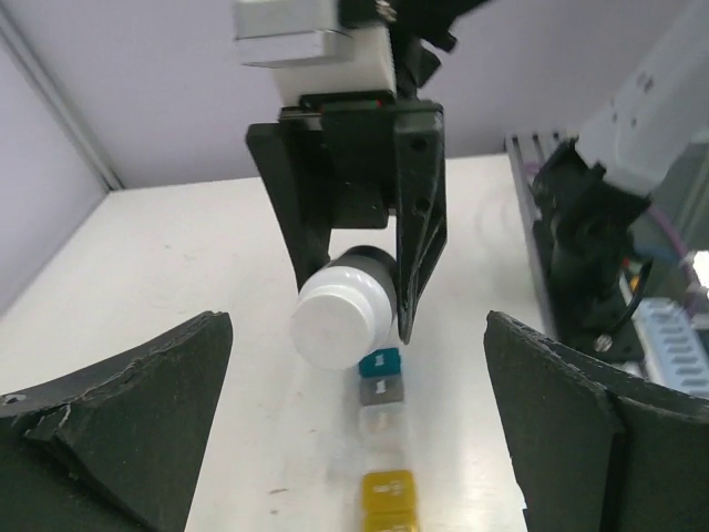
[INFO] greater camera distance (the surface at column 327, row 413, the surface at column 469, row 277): The surface at column 469, row 277.
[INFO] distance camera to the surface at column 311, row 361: 0.21 meters.
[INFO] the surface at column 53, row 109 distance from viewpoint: 0.71 meters.
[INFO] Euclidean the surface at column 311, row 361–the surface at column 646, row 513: 0.15 meters.
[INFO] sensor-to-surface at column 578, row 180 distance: 0.35 meters.
